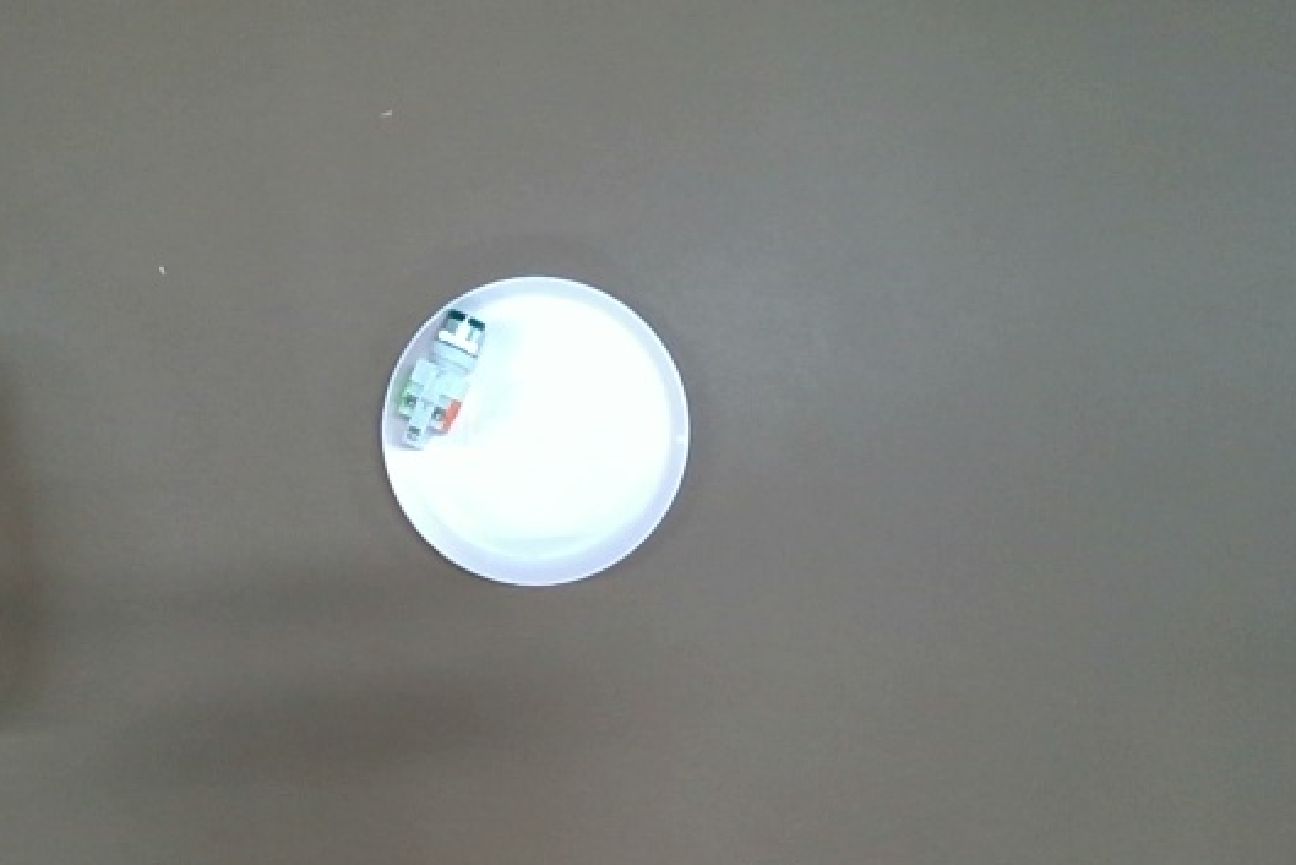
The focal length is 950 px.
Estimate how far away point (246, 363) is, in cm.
58.5
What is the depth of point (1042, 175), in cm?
55.9
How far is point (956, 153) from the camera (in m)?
0.559
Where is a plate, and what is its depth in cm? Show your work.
Pixel: (554, 471)
Endpoints: (534, 278), (534, 584)
Span in pixels = 584 − 278 = 306 px
Physical span ≈ 18.4 cm
Distance = focal length × physical span ÷ span in pixels = 950 × 18.4 ÷ 306 = 57.1 cm
